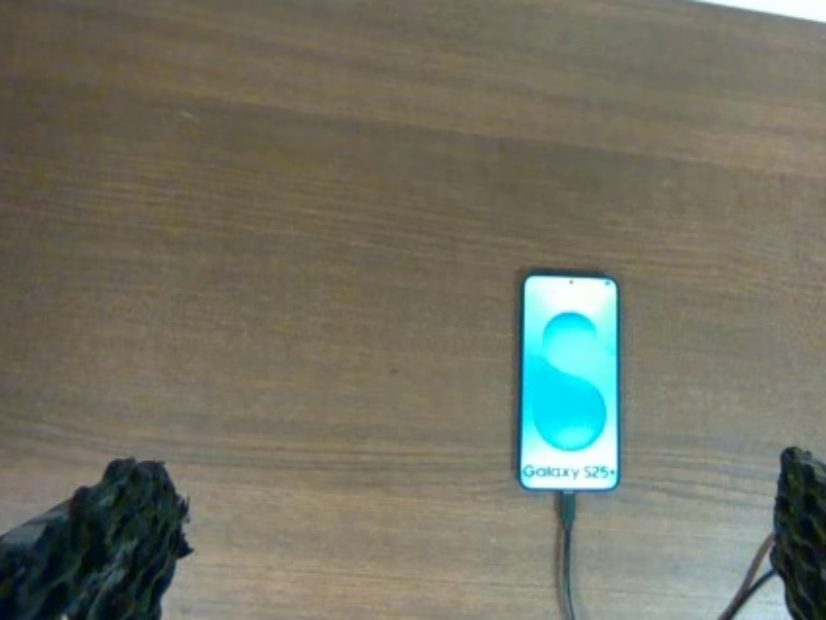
Is the phone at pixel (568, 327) beyond where the jaws end up after a 60 cm advance along their pointing direction?
(A) Yes
(B) No
Answer: B
Which way is the phone, left or right of the gripper jaws?
(A) right
(B) left
Answer: A
